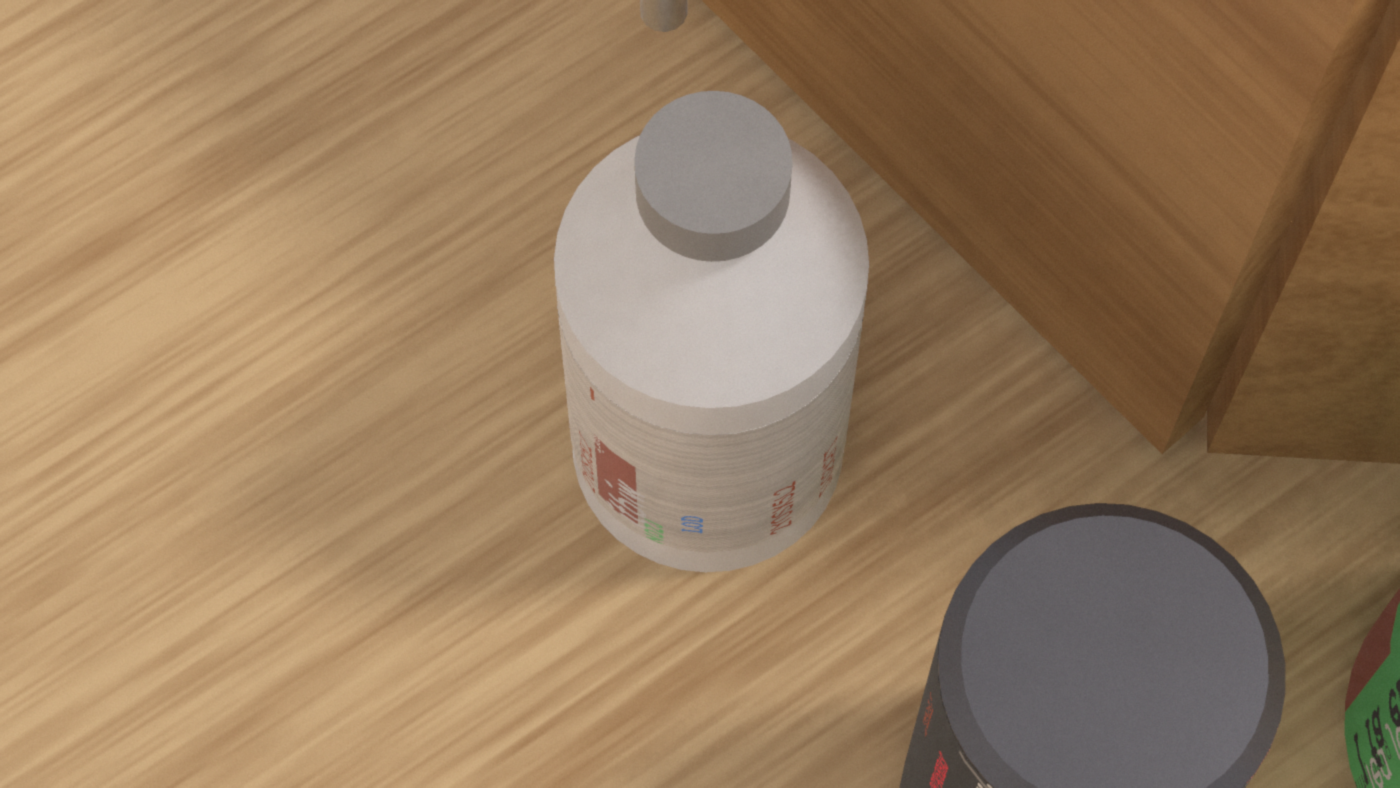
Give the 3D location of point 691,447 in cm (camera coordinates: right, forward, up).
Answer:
(-0.2, 62.4, -1.1)

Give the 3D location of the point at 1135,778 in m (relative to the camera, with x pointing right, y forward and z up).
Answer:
(0.081, 0.559, -0.071)

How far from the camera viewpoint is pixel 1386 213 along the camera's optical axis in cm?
58.5

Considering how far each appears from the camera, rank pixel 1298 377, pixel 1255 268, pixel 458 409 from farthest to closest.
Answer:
pixel 458 409 > pixel 1298 377 > pixel 1255 268

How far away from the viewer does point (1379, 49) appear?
1.761 ft

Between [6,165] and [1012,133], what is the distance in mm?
253

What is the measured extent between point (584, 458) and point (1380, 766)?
0.188 m

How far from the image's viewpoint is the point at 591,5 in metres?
0.755

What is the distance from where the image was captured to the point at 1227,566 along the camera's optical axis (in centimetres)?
57.5

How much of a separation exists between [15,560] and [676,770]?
0.162 metres

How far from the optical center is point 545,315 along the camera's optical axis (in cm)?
72.5

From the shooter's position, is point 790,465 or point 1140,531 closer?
point 1140,531

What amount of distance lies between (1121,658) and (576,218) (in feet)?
0.465

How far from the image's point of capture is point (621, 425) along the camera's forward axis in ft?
2.061

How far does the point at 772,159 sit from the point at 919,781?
14.0 centimetres

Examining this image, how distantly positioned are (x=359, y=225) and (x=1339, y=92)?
10.70 inches

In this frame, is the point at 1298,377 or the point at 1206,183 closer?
the point at 1206,183

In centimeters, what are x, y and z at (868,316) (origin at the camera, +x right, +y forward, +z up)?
(4.1, 72.5, 1.9)

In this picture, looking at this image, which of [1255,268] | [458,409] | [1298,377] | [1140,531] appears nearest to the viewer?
[1140,531]

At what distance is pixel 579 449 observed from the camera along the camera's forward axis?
0.679 meters

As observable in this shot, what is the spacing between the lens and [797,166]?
0.604m

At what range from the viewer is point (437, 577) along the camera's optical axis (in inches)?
27.58
